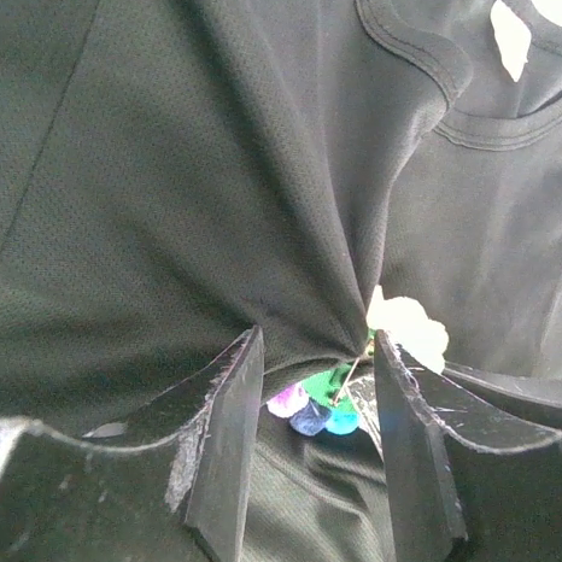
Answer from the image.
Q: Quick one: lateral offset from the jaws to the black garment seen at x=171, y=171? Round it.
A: 4 cm to the left
